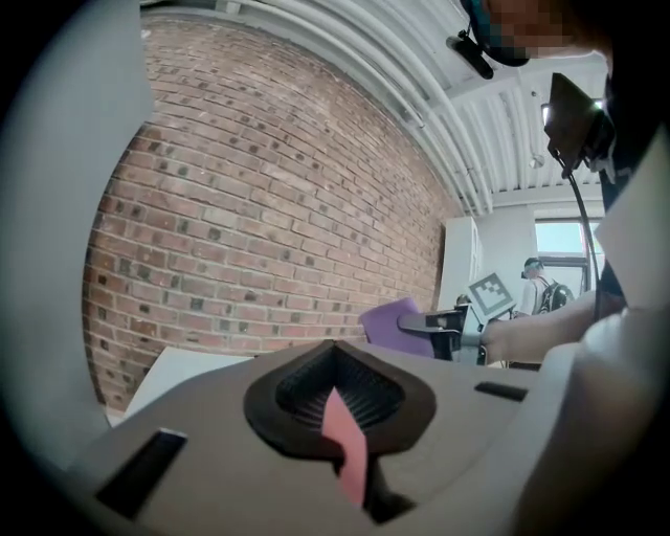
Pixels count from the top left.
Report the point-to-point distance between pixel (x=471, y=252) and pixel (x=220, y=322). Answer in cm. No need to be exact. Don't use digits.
One hundred eighty centimetres.

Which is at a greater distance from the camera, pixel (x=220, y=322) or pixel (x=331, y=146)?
Pixel (x=331, y=146).

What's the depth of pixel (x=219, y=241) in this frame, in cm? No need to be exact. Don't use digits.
Forty-five centimetres.

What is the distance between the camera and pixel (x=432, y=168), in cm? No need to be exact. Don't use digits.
One hundred thirty-nine centimetres.

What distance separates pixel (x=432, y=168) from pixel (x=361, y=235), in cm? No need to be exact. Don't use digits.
One hundred forty-four centimetres.

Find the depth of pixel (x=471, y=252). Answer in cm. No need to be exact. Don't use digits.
One hundred fifteen centimetres.

